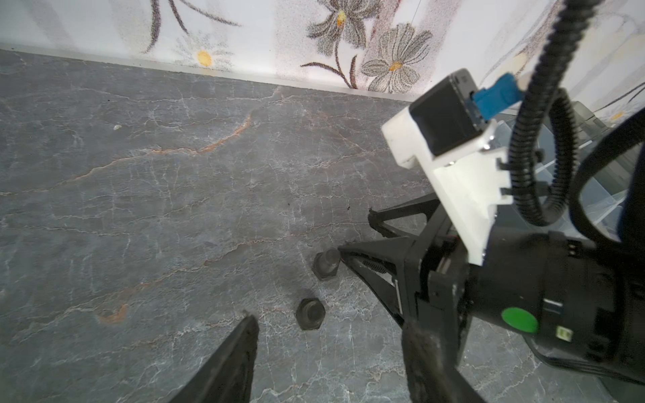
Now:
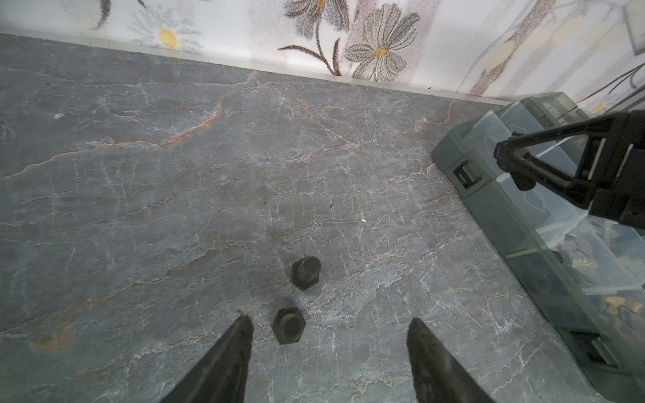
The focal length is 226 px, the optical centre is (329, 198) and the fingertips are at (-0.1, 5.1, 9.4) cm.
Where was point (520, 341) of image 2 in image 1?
[532, 343]
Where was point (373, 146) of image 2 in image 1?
[387, 153]
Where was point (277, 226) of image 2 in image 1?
[299, 225]
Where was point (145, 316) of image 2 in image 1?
[187, 299]
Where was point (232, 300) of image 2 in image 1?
[260, 289]
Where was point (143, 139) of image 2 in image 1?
[185, 147]
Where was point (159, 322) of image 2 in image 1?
[198, 305]
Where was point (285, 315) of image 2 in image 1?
[308, 303]
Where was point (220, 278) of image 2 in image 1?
[249, 269]
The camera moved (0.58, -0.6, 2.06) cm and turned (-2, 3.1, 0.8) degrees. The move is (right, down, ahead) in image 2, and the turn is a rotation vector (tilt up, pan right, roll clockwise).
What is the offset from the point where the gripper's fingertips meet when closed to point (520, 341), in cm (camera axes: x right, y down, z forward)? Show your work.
In image 1: (532, 343)
Lens distortion: small
Without the rotation = (532, 343) rotated by (2, -3.1, -0.8) degrees = (509, 323)
Disparity in y = 323 - 341 = -18 px
Pixels from centre = 323 - 198 = 125 px
Depth = (focal length * move down - pixels from centre * move ahead) / disparity = (226 * (-0.6) - 125 * 2.06) / (-18) = (-135.6 - 257.5) / (-18) = -393.1 / (-18) = 21.8 cm
Right of the camera ~ 18.4 cm
Down from the camera ~ 12.9 cm
Offset = (right, down, depth) - fingertips = (18.4, 12.9, 21.8) - (-0.1, 5.1, 9.4) = (18.5, 7.8, 12.4) cm
Between the fingers? no
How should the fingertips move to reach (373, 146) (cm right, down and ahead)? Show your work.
In image 1: (387, 153)
Lens distortion: small
Without the rotation = (387, 153) rotated by (2, -3.1, -0.8) degrees = (374, 145)
Disparity in x = 374 - 373 = 1 px, too small to triangulate
Estimated depth ~ 28.7 cm
Right of the camera ~ 5.5 cm
Down from the camera ~ -6.3 cm
Offset = (right, down, depth) - fingertips = (5.5, -6.3, 28.7) - (-0.1, 5.1, 9.4) = (5.6, -11.4, 19.3) cm
Between the fingers? no
